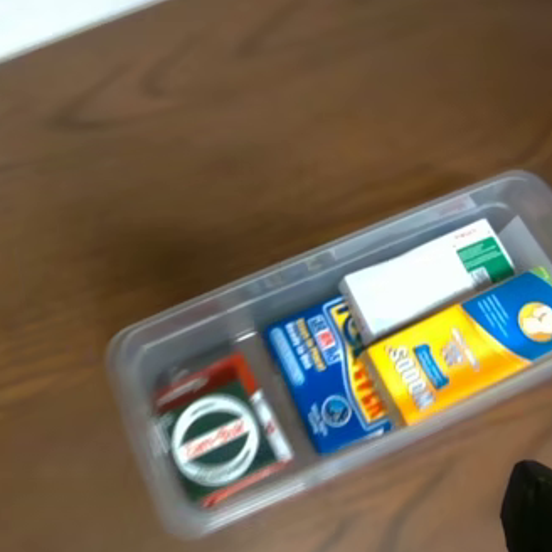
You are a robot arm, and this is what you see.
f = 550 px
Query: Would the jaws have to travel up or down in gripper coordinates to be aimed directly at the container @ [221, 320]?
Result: down
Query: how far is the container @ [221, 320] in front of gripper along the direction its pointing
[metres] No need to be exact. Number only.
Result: 0.27
